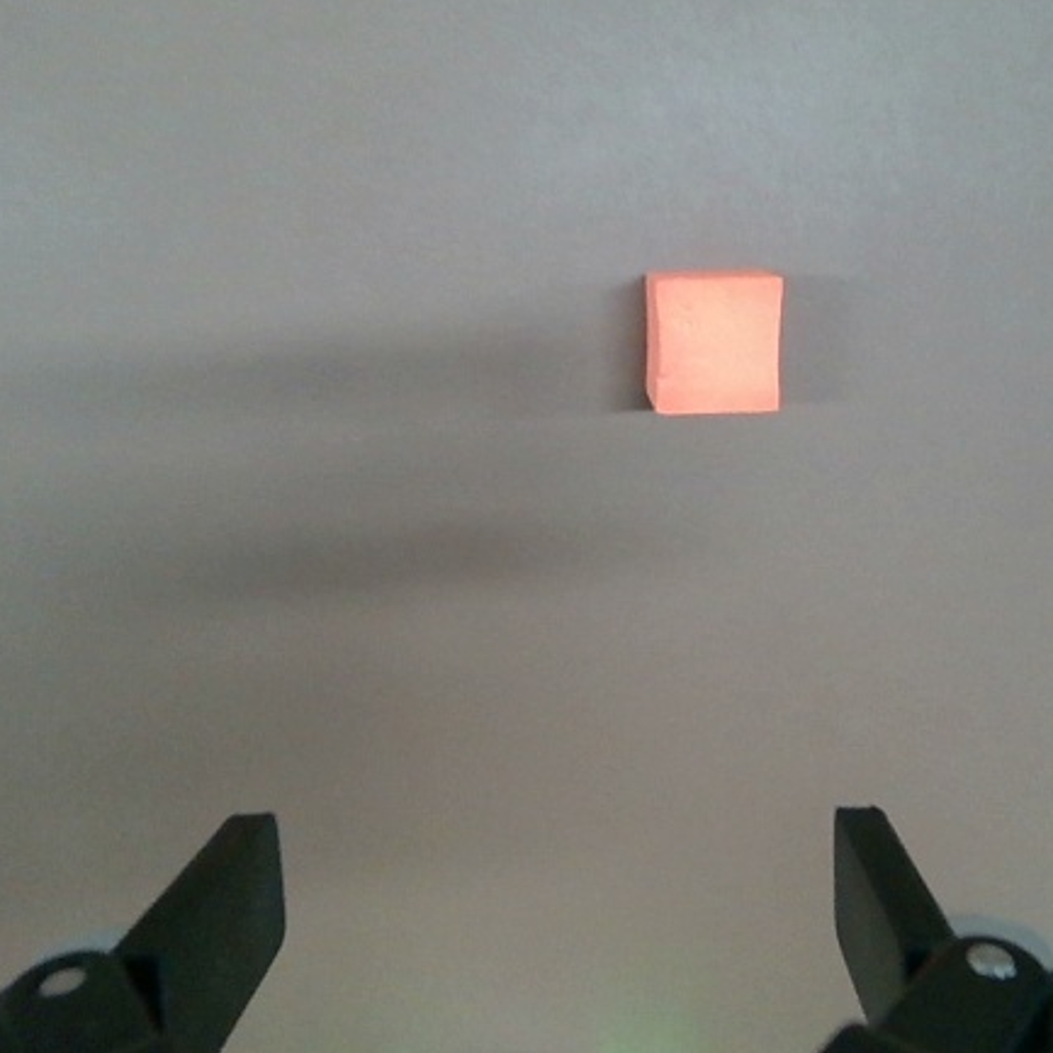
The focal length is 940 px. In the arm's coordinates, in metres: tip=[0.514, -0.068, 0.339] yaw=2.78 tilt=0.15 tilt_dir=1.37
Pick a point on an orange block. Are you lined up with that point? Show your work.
Orange block: pixel (713, 339)
Where the gripper would land: (577, 429)
Gap right in the picture ≈ 0.066 m
Gap up in the picture ≈ 0.051 m
Picture right, in the arm's axes = (cos(yaw), sin(yaw)) = (cos(2.78), sin(2.78)) = (-0.935, 0.354)
Picture up, in the arm's axes = (-sin(yaw), cos(yaw)) = (-0.354, -0.935)
Move = gap right × picture right + gap up × picture up = 0.066 × (-0.935, 0.354) + 0.051 × (-0.354, -0.935) = (-0.080, -0.024) m
Goal = tip + move = (0.514, -0.068) + (-0.080, -0.024) = (0.434, -0.092) m
Length of the move = √((-0.080)² + (-0.024)²) = 0.084 m
Lined up (within 0.02 m)? 0.084 ≥ 0.02, so no
